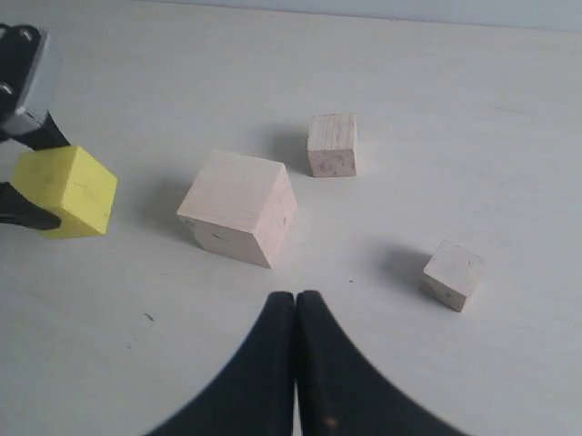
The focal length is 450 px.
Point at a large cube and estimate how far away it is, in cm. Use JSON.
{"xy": [239, 204], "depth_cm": 40.9}
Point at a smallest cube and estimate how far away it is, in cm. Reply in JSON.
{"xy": [453, 272], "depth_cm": 37.8}
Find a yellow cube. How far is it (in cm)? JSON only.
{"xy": [64, 179], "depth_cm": 39.4}
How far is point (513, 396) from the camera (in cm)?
35.7
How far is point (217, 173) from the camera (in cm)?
43.4
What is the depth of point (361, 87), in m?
0.57
